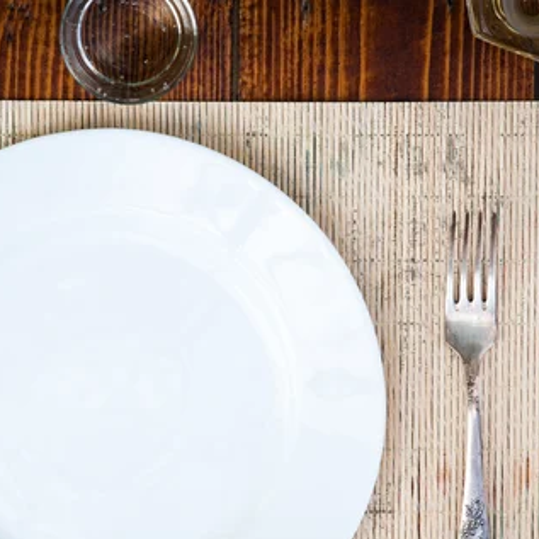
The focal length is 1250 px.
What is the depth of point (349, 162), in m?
0.616
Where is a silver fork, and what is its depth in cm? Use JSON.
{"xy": [471, 351], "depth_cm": 60.6}
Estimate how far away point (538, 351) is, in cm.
61.1
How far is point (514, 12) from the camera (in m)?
0.597
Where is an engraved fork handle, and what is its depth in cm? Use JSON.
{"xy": [475, 536], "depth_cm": 60.7}
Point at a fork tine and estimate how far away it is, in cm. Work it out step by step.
Location: (492, 264)
Edge pixels: (490, 308), (493, 211)
Apparent size = sqrt((493 - 490)**2 + (308 - 211)**2) = 97 px
Real size ~ 4.7 cm
Distance = focal length * real size / apparent size = 1250 * 4.7 / 97 = 60.6 cm
